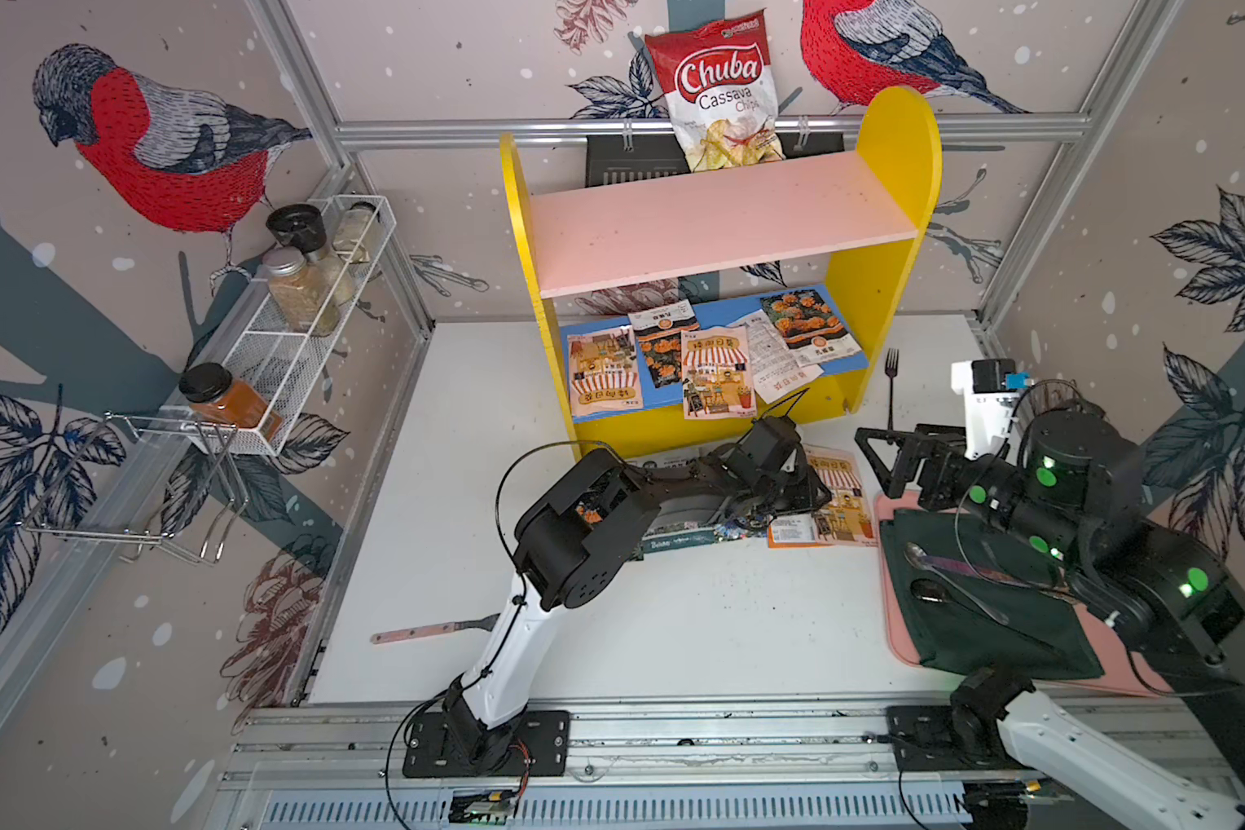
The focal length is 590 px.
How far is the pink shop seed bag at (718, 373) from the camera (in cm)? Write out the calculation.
Edges: (683, 377), (752, 369)
Actual size ≈ 11.2 cm
Size in pixels = √((752 − 683)² + (377 − 369)²) = 69 px
Depth = focal length × actual size / size in pixels = 590 × 11.2 / 69 = 95.8 cm
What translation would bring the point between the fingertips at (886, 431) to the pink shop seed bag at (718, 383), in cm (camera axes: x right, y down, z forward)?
-16.0, -4.3, 30.3
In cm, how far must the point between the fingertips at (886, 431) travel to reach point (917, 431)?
4.7
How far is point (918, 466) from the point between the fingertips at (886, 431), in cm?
9.1
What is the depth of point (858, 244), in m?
0.763
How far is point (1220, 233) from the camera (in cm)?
74.2
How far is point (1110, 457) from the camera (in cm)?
42.1
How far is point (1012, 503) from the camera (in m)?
0.510
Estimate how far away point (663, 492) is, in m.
0.605
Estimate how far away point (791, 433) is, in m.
0.806
